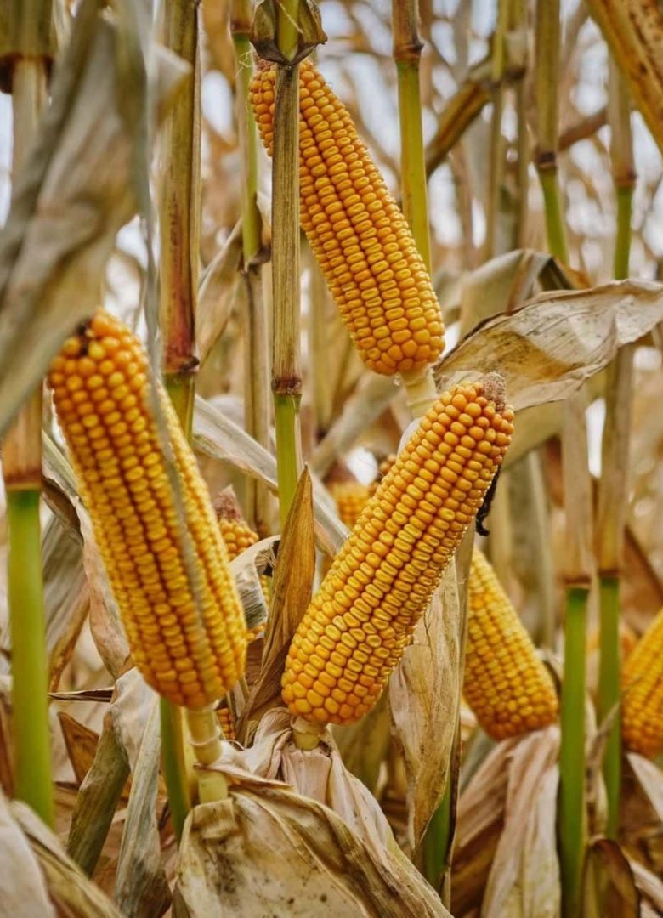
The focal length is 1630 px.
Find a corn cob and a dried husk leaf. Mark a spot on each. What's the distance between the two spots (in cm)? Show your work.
Corn cob: at (148, 517), depth: about 70.4 cm
Dried husk leaf: at (427, 703), depth: about 92.1 cm
Offset across the image: about 17.5 cm
Depth offset = 92.1 - 70.4 = 21.7 cm
Total distance = sqrt(offset across the image^2 + depth offset^2) = sqrt(17.5^2 + 21.7^2) = 27.9 cm
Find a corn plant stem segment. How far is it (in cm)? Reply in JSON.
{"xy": [286, 284], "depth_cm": 86.8}
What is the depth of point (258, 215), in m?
1.060
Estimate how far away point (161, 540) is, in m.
0.709
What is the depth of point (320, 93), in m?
0.878
